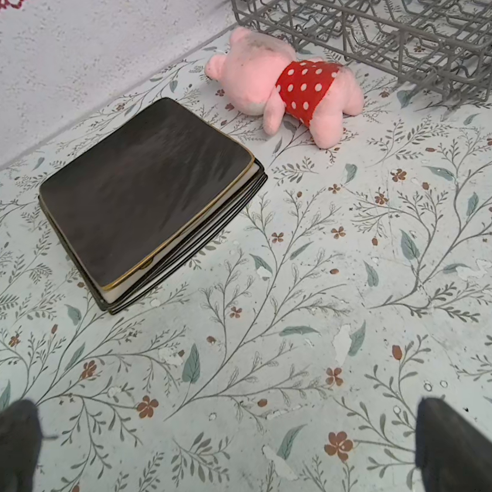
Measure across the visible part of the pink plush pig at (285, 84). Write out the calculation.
Actual size ≈ 9.1 cm
Edges: (266, 131), (296, 58)
Apparent size = √((296 − 266)² + (131 − 58)²) = 79 px
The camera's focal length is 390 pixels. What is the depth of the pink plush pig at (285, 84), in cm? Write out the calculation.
Depth = focal length × actual size / apparent size = 390 × 9.1 / 79 = 44.9 cm
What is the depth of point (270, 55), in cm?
48.5
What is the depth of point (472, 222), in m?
0.370
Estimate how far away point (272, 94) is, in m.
0.488
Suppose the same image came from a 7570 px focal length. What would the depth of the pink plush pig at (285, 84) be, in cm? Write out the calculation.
Depth = focal length × actual size / apparent size = 7570 × 9.1 / 79 = 872.0 cm
